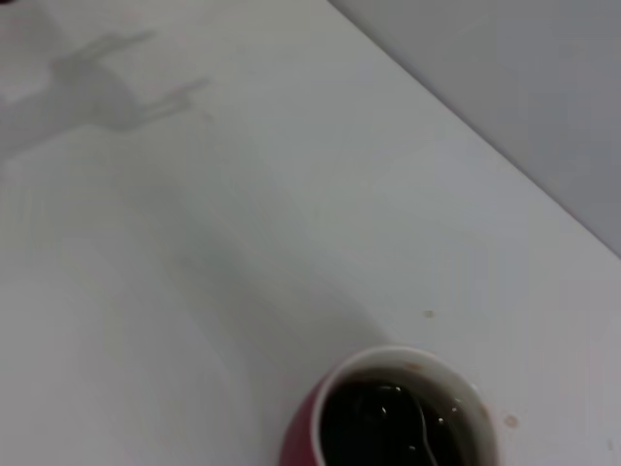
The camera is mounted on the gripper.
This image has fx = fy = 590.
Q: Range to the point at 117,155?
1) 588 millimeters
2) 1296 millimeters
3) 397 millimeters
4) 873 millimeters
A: 3
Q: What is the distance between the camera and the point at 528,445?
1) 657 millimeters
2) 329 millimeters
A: 2
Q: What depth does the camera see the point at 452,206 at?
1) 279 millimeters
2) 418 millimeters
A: 2
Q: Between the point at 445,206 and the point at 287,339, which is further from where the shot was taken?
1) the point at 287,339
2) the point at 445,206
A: 2
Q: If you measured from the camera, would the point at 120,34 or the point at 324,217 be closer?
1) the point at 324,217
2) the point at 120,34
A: 1
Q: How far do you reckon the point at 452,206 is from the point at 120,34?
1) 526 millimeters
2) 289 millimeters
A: 2
